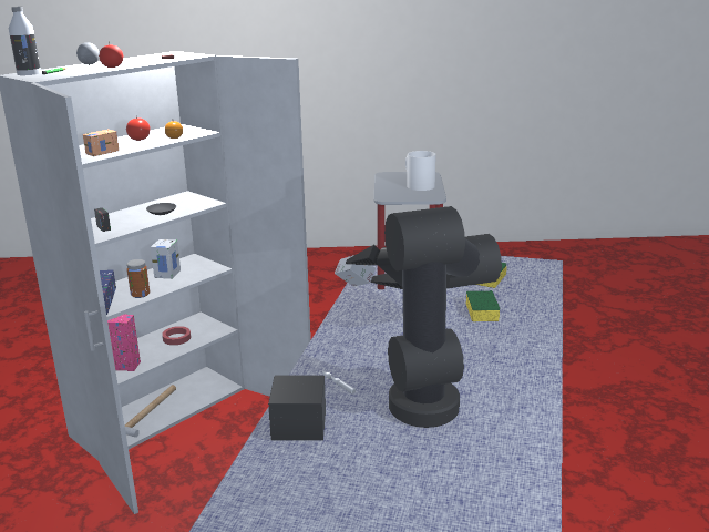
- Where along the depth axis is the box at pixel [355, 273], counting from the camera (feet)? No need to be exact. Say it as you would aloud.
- Six feet.
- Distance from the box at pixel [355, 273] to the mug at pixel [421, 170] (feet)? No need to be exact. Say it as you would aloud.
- One foot.
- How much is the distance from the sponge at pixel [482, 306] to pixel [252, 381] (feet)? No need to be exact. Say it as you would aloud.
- Four feet.
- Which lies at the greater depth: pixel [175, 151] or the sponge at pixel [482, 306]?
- Pixel [175, 151].
